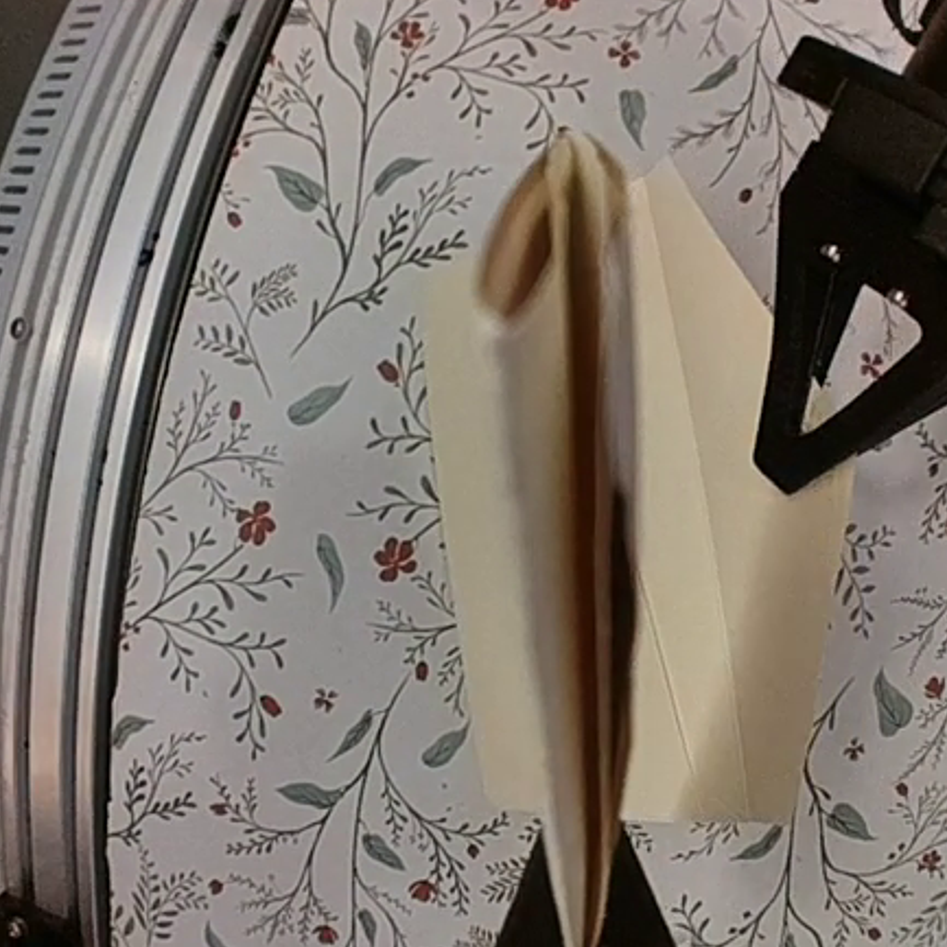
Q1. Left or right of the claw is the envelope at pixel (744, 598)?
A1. right

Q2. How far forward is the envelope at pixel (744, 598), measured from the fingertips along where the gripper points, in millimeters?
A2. 103

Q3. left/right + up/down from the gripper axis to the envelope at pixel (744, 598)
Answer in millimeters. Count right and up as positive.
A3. [47, -32]

